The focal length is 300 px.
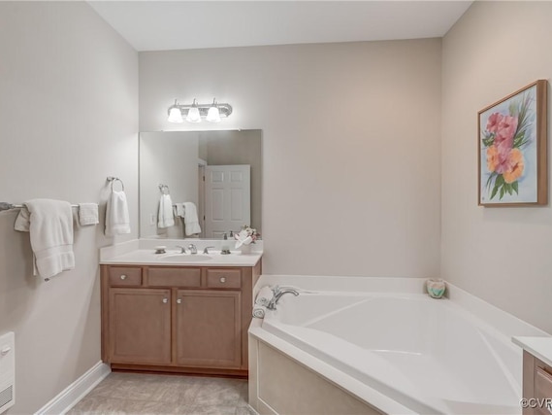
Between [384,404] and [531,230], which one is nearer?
[384,404]

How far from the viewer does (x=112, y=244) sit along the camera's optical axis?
238 centimetres

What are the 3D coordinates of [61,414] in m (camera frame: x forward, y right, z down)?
(1.81, -1.32, 1.27)

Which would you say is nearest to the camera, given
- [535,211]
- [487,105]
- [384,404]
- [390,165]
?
[384,404]

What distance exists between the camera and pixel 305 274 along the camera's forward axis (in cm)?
264

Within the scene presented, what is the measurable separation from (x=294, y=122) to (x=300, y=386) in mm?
1985

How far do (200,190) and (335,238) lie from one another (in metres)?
1.29

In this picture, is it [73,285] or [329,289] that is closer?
[73,285]

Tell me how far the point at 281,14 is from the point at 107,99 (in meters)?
1.48

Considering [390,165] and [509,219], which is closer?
[509,219]

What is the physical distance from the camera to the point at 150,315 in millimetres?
2226

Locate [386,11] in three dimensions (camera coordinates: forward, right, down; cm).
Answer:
(217, 80, -141)

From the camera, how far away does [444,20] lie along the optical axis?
90.1 inches

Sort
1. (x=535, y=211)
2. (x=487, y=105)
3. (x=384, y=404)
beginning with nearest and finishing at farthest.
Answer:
(x=384, y=404), (x=535, y=211), (x=487, y=105)

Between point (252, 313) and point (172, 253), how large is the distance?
102 cm

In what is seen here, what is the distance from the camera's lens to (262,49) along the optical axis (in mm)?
2633

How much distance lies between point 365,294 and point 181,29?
2.62 m

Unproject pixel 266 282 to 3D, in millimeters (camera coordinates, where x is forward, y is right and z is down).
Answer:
(2657, -89, 667)

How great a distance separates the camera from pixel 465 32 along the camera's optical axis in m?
2.18

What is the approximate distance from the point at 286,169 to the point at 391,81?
3.78 feet

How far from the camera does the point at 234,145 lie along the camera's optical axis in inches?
106

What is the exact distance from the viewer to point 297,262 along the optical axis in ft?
8.69

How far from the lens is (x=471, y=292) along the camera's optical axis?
211cm
